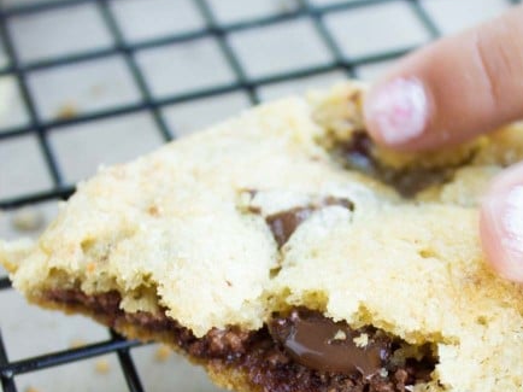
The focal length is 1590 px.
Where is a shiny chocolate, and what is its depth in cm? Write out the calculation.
Position in the image: (330, 344)
Opposite edges: (271, 326), (387, 361)
Size in the image = √((387 − 271)² + (361 − 326)²) = 121 px
True size ≈ 1.3 cm
Distance = focal length × true size / size in the image = 1590 × 1.3 / 121 = 17.1 cm
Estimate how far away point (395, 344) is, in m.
0.178
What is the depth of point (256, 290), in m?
0.178
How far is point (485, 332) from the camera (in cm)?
17.4
